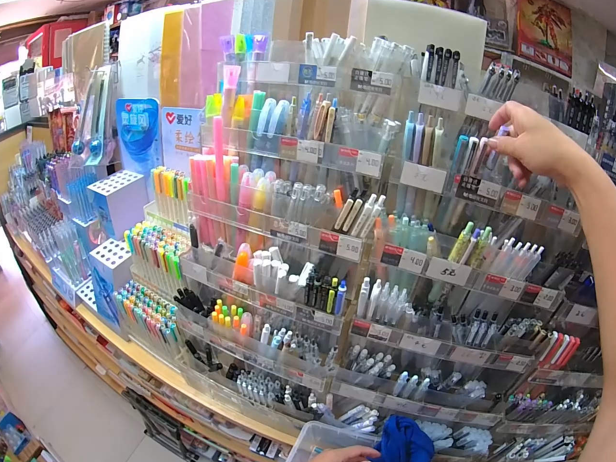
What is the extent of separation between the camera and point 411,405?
14.60 inches

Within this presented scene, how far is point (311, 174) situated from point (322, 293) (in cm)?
16.2

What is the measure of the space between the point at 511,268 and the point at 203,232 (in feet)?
1.534

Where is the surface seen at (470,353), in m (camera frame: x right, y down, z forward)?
(0.221, 0.174, 0.339)

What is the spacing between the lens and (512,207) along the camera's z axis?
302 mm

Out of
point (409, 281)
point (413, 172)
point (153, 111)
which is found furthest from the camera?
point (153, 111)

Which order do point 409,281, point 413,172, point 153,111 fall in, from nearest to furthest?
point 413,172
point 409,281
point 153,111

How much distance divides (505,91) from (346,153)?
23.0 centimetres

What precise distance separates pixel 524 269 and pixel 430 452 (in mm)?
315

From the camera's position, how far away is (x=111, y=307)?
59.6 centimetres

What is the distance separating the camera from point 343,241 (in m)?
0.371

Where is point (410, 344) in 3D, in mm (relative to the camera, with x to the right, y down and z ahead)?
(137, 157, 367)

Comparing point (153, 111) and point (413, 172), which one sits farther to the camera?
point (153, 111)

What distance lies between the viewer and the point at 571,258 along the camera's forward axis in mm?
278

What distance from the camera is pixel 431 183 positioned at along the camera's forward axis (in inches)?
13.18

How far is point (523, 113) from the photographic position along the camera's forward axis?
21.6 centimetres

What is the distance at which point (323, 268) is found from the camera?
1.370ft

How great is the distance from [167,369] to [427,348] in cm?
57.4

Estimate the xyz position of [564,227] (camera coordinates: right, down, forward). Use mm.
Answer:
(334, 0, 281)

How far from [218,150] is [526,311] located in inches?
19.46

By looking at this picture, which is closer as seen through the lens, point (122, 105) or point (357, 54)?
point (357, 54)

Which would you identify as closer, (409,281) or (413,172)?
(413,172)

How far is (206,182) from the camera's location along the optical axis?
0.428 metres
